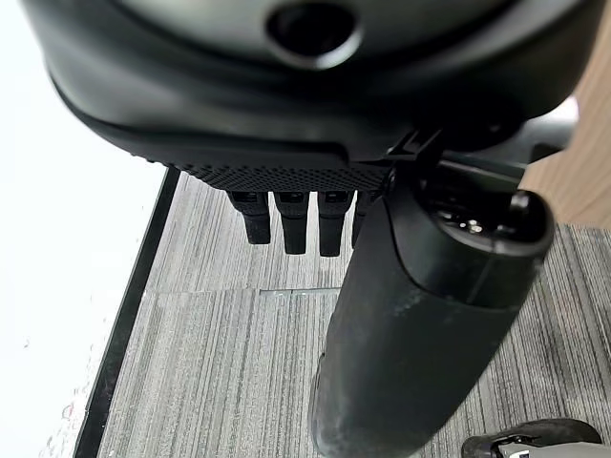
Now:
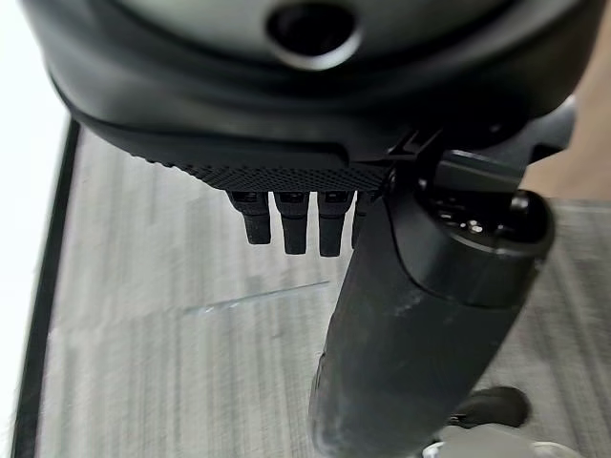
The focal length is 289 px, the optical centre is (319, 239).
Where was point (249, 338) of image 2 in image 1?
[311, 324]
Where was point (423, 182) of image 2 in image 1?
on the gripper
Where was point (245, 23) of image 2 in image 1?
on the gripper
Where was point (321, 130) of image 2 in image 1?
on the gripper
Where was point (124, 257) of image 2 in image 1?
[213, 239]
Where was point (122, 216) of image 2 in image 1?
[216, 205]
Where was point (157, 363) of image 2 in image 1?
[228, 332]
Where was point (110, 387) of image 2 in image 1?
[186, 346]
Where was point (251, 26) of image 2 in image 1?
on the gripper
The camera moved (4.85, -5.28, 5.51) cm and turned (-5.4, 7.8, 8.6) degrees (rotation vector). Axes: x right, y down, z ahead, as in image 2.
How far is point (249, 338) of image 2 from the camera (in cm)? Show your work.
In image 1: (311, 324)
Lens distortion: small
With the camera's turn undone = (311, 324) rotated by (5.4, -7.8, -8.6) degrees = (283, 299)
Parallax in y = 299 - 338 = -39 px
Pixels from centre = 299 - 239 = 60 px
Depth = (focal length × move down - pixels from centre × move ahead) / parallax = (289 × (-5.28) - 60 × 5.51) / (-39) = (-1525.92 - 330.6) / (-39) = -1856.52 / (-39) = 47.6 cm
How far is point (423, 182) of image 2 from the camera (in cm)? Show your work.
In image 1: it moves with the camera, so can't triangulate
Depth by eye ≈ 5.6 cm
